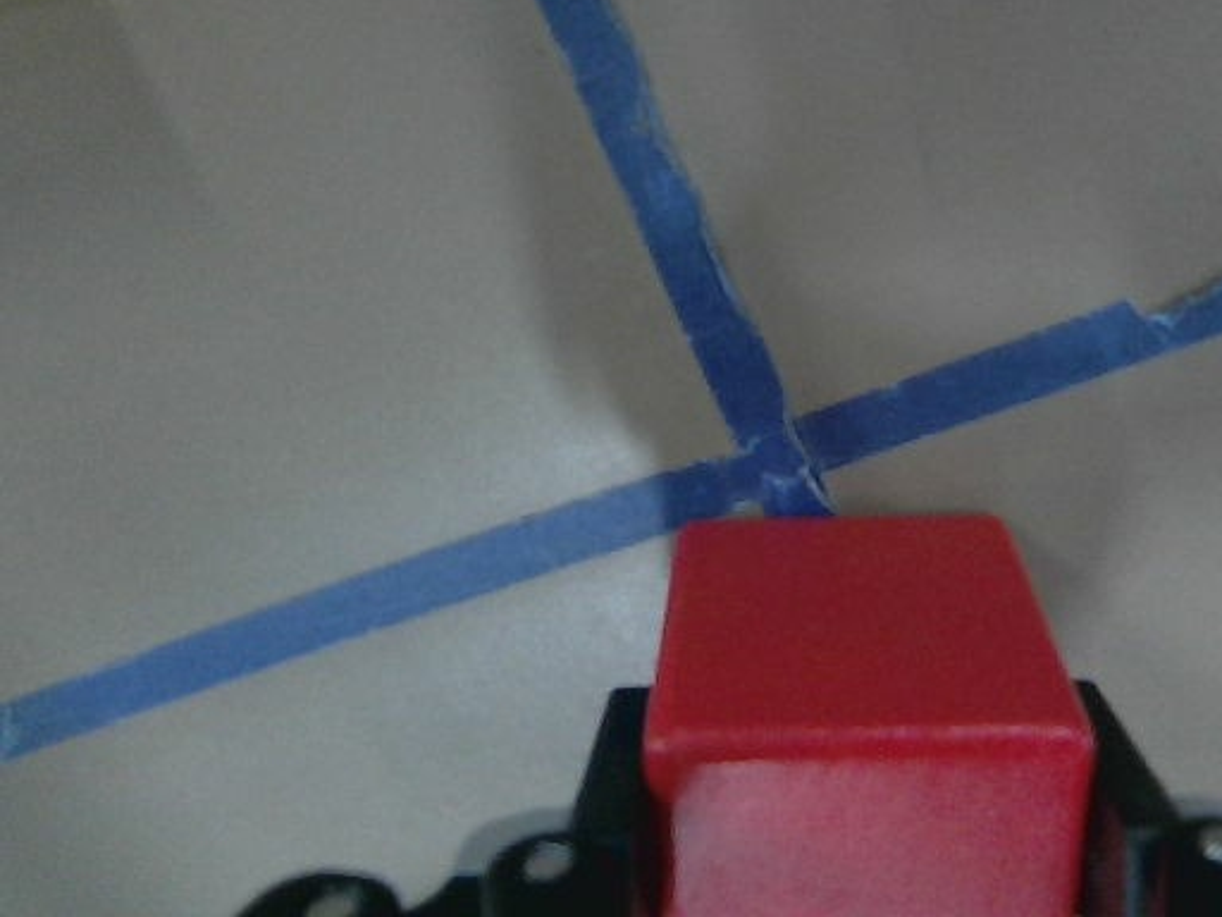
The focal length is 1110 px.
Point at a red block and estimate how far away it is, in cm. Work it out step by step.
Pixel: (867, 743)
Endpoints: (650, 716), (1084, 716)
Size in the image = 1084 - 650 = 434 px
True size ~ 4.9 cm
Depth = focal length * true size / size in the image = 1110 * 4.9 / 434 = 12.5 cm
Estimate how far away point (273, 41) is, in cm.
14.4
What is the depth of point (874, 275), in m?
0.153
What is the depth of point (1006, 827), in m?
0.124
